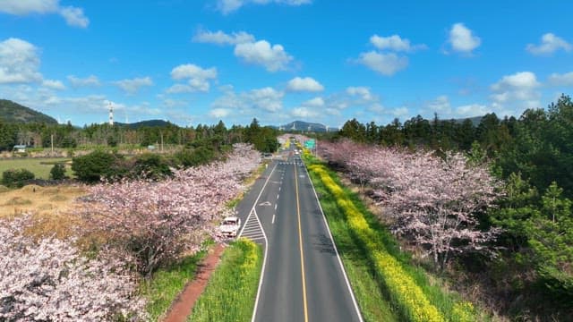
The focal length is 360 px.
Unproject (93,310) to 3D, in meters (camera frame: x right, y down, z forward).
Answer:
(-5.50, 4.27, 10.35)

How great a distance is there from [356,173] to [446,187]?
115 ft

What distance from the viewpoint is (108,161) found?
193 ft

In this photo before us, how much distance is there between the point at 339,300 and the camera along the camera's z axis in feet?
64.0

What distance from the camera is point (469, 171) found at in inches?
992

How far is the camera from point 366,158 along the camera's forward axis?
52.6 m

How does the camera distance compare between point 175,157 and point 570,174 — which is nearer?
point 570,174

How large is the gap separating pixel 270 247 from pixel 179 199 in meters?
11.2

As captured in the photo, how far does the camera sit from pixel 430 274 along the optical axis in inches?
928

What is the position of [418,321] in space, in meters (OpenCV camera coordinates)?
(5.81, 7.06, 15.98)

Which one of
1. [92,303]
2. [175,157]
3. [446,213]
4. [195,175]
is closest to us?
[92,303]

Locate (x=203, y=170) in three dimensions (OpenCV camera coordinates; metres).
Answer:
(-9.63, 1.09, 42.25)

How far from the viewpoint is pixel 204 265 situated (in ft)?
77.8

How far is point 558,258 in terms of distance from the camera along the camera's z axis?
17.1m

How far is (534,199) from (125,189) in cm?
2418

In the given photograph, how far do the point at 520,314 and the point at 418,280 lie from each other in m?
5.09

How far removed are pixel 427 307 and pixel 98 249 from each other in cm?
1712

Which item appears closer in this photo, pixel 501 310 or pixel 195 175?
pixel 501 310

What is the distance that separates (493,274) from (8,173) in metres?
73.5

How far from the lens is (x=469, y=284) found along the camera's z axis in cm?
2277

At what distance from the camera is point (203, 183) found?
33.6 metres

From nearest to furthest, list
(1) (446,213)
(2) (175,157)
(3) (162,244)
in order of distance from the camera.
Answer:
1. (3) (162,244)
2. (1) (446,213)
3. (2) (175,157)

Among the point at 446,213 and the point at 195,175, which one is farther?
the point at 195,175
